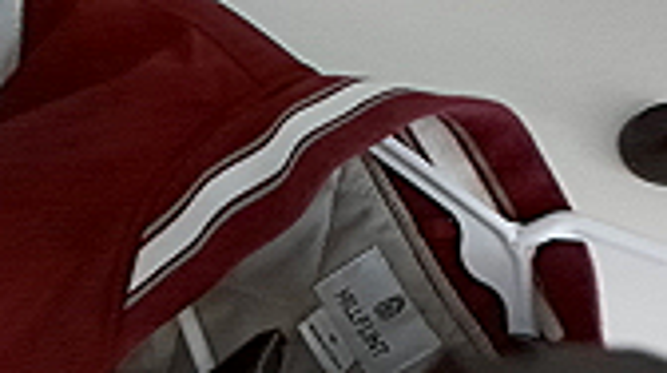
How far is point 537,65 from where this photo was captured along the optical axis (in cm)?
21.6

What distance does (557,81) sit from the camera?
0.701ft

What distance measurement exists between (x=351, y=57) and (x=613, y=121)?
162 millimetres

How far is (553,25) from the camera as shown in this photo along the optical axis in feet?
0.705

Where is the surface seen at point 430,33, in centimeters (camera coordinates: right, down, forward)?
(6.6, -10.5, 22.9)

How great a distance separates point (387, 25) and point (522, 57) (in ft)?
0.283

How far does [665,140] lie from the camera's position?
0.195m

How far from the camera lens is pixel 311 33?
24.3 centimetres

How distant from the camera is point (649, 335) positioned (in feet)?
0.679

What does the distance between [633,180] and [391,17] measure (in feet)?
0.577

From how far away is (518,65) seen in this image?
21.8 centimetres

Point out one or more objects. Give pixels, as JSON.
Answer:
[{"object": "stiff thin white hanger", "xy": [498, 232]}]

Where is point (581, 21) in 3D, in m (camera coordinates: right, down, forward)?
(0.152, -0.105, 0.212)

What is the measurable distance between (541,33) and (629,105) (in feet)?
0.214

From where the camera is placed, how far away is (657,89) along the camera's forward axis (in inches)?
8.03
